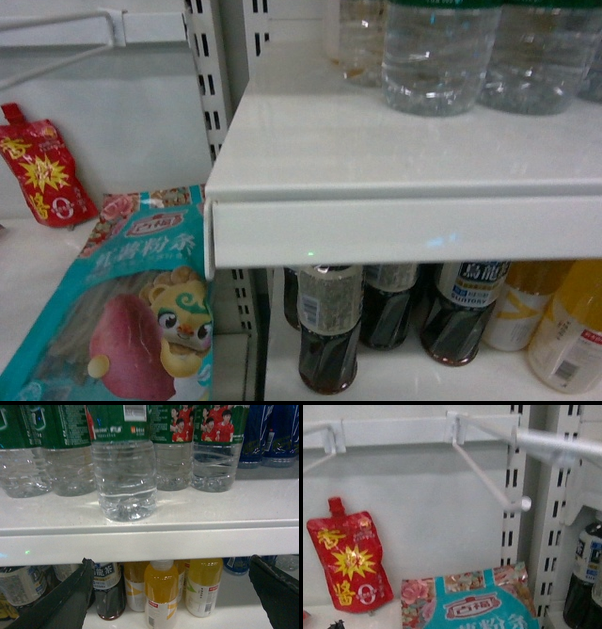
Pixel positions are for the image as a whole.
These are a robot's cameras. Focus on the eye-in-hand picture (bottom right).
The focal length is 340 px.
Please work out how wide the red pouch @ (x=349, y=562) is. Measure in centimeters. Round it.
Roughly 9 cm.
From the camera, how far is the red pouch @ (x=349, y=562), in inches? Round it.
About 19 in.
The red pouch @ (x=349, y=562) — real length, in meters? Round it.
I'd say 0.18 m.
